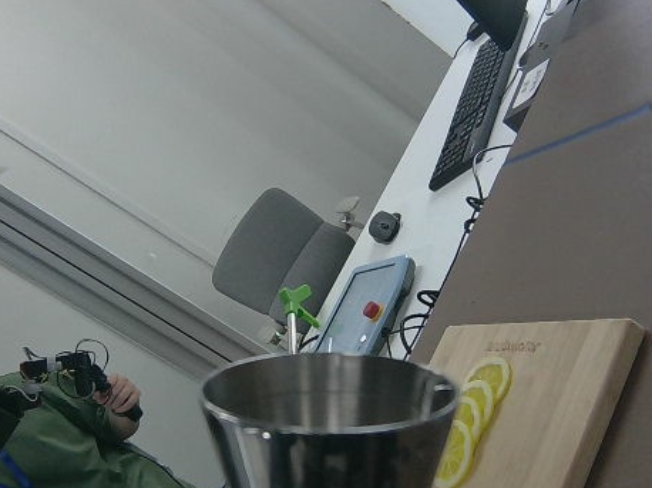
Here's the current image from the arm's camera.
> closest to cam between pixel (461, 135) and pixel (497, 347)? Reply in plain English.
Pretty sure it's pixel (497, 347).
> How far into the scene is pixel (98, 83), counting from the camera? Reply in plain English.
The camera is 2552 millimeters from pixel (98, 83).
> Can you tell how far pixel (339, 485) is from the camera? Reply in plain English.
It's roughly 165 millimeters from the lens.
